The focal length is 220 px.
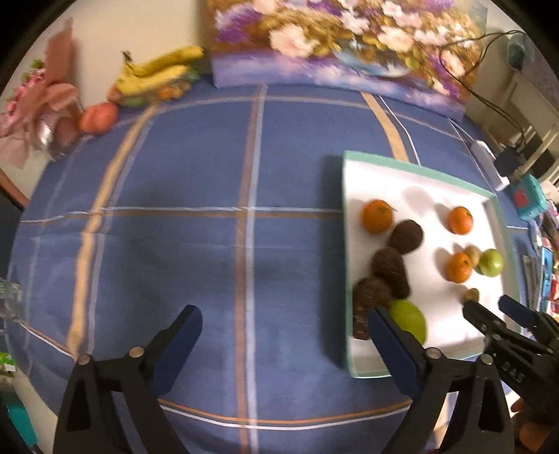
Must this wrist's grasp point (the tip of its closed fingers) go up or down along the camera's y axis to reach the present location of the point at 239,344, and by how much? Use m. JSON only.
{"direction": "down", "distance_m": 0.053}

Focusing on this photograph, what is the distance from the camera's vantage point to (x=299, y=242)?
0.21 m

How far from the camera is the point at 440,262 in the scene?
204 millimetres

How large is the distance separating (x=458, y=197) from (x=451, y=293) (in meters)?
0.16

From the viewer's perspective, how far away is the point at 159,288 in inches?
7.46

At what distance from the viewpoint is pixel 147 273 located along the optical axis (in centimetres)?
19.4

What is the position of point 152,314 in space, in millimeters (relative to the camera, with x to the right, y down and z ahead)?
(-131, 69, 179)

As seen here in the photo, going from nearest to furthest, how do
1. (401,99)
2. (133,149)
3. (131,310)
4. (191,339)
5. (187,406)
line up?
(191,339) → (187,406) → (131,310) → (133,149) → (401,99)

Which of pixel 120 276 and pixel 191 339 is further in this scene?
pixel 120 276

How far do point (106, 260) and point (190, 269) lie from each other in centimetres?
12.3

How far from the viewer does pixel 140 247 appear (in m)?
0.20

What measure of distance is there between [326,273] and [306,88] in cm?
34.5

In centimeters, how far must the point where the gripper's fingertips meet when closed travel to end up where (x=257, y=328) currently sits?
6.7

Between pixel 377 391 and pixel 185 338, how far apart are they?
0.18 m

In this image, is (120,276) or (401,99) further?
(401,99)

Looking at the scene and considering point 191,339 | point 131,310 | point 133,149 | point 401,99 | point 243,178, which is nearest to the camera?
point 191,339

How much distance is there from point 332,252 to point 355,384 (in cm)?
13.2

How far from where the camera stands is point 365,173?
9.55 inches

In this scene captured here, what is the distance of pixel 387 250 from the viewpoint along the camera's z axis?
0.18 m

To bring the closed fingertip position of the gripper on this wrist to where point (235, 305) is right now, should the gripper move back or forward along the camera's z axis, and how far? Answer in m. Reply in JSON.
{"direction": "forward", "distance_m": 0.057}

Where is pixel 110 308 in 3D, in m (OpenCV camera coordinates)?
(-0.194, 0.071, 0.177)

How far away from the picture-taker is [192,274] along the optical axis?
0.20 meters

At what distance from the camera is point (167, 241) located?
0.21 m

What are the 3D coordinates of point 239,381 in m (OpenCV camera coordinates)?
(-0.038, 0.120, 0.160)

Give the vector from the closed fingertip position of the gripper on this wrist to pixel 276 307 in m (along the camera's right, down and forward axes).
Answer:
(-0.005, 0.021, 0.058)

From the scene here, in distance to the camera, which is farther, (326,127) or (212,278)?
(326,127)

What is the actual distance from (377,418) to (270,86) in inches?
20.43
